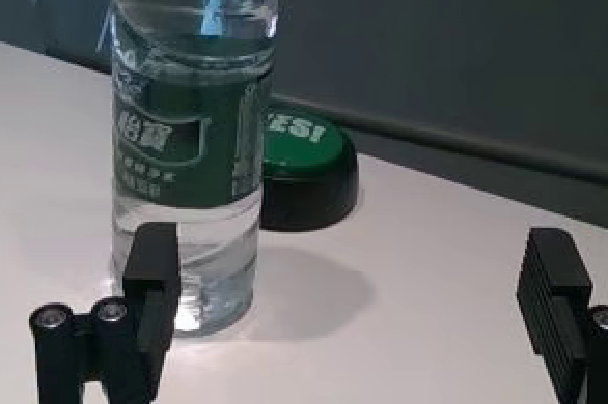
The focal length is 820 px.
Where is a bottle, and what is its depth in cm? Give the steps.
Position in the image: (194, 19)
Edges: (111, 35), (272, 47)
Apparent size = sqrt((272 - 111)**2 + (47 - 35)**2) = 161 px
Real size ~ 5.7 cm
Distance from the camera = focal length * real size / apparent size = 820 * 5.7 / 161 = 29.0 cm
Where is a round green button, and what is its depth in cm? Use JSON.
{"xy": [304, 143], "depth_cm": 43.0}
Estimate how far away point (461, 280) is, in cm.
40.1
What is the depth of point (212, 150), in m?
0.298
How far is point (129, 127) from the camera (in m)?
0.299
